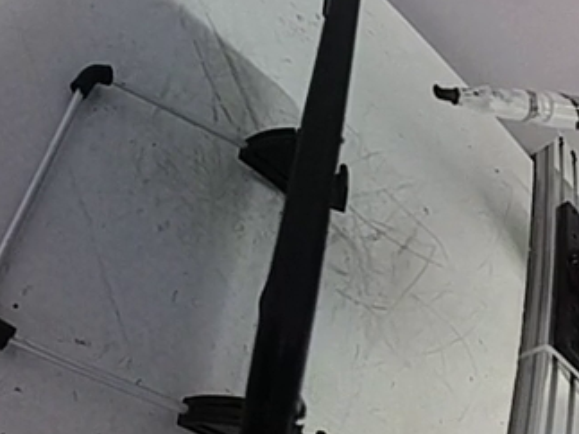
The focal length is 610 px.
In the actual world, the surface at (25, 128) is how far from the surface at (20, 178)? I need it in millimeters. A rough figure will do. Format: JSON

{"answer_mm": 29}

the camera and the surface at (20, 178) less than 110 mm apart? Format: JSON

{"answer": false}

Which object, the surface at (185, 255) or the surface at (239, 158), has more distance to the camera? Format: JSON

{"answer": "surface at (239, 158)"}

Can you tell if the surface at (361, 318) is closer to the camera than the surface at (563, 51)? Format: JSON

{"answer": true}

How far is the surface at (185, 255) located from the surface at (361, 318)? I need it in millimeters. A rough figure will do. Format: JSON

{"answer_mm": 120}

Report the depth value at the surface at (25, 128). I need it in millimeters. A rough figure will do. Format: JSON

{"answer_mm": 272}

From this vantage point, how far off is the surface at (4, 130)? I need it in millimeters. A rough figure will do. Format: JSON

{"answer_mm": 264}

